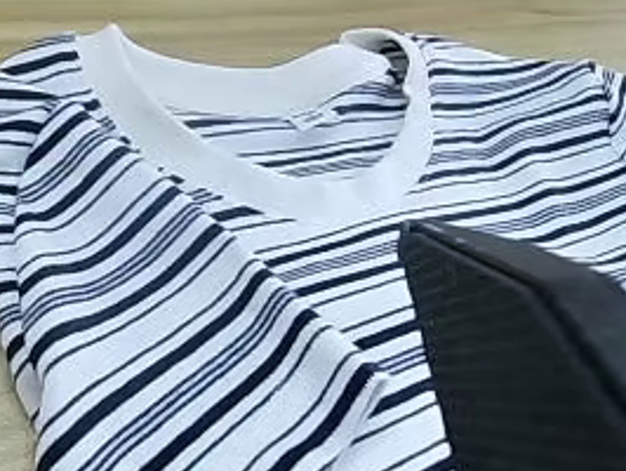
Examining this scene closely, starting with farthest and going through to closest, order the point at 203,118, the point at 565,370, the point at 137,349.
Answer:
the point at 203,118 → the point at 137,349 → the point at 565,370

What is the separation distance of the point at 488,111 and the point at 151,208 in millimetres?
184

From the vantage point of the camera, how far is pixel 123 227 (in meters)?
0.195

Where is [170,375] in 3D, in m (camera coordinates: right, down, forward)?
(-0.035, 0.035, 0.173)

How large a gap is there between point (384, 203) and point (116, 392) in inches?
5.10

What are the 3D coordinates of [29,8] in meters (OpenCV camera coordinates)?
(-0.112, -0.090, 0.264)

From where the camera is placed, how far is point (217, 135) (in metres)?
0.250

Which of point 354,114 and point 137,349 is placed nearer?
point 137,349

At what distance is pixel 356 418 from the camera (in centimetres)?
18.4

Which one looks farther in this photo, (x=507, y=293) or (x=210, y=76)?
(x=210, y=76)

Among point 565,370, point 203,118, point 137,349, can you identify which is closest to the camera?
point 565,370

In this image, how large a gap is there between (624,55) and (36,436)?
40.1cm

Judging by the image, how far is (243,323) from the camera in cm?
18.9

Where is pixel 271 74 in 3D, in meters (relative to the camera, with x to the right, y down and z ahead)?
(-0.016, -0.064, 0.280)

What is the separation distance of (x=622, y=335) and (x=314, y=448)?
0.119m

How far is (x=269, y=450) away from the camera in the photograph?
0.171m

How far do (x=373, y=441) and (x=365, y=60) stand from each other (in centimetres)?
17.0

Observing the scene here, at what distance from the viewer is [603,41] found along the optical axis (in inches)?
17.54

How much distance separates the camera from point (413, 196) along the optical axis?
0.270m

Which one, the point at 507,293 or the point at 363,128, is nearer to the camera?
the point at 507,293

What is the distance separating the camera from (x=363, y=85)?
0.969 feet

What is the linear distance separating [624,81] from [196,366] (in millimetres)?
277

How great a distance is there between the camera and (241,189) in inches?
9.18
